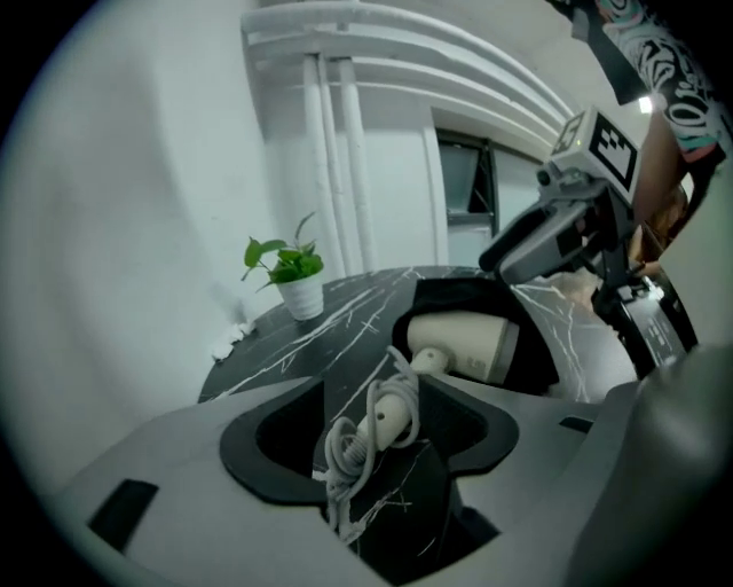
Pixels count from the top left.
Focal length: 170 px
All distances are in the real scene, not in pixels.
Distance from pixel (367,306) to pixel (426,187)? Approx. 1045 millimeters.
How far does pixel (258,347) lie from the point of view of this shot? Approx. 298 millimeters.
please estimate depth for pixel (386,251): Approx. 1087 millimeters.
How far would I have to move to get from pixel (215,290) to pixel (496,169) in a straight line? Approx. 2333 millimeters.
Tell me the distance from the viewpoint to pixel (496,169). Approx. 1322 millimeters.
